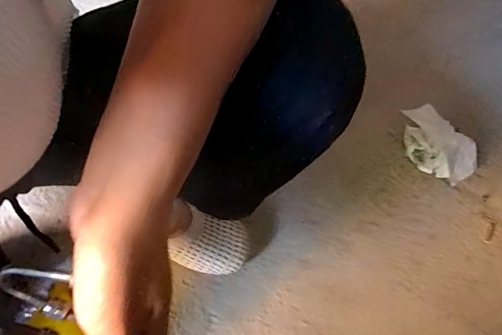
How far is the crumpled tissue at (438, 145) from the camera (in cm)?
75.5
